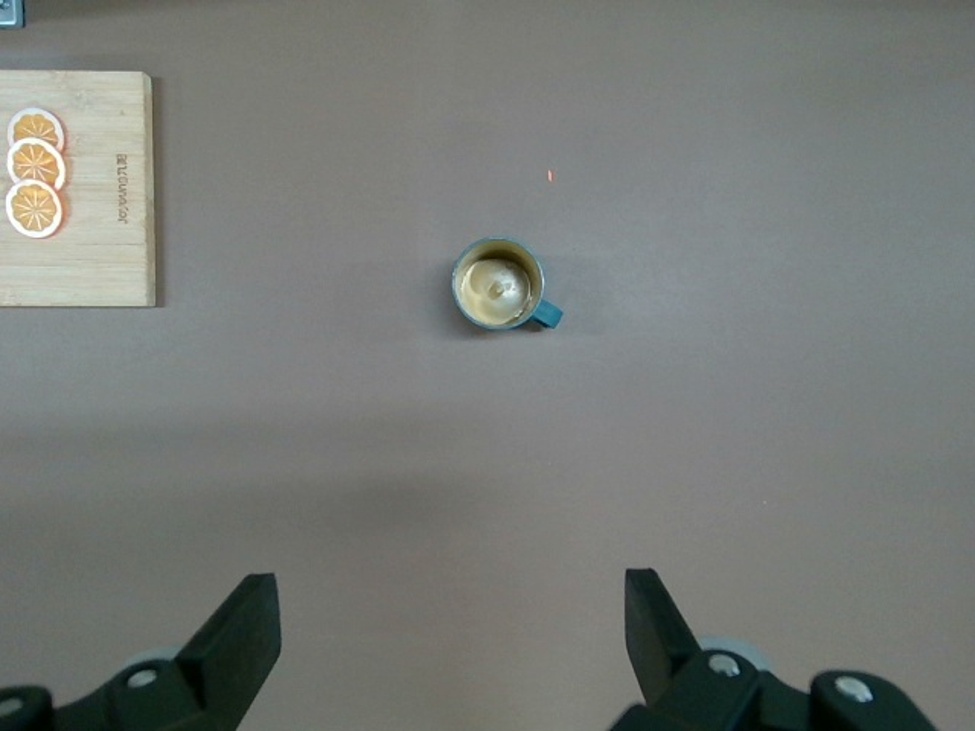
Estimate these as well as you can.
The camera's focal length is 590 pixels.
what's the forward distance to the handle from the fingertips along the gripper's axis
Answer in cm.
43.0 centimetres
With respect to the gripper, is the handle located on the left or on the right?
right
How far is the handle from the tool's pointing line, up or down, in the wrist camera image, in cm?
up 6.5 centimetres
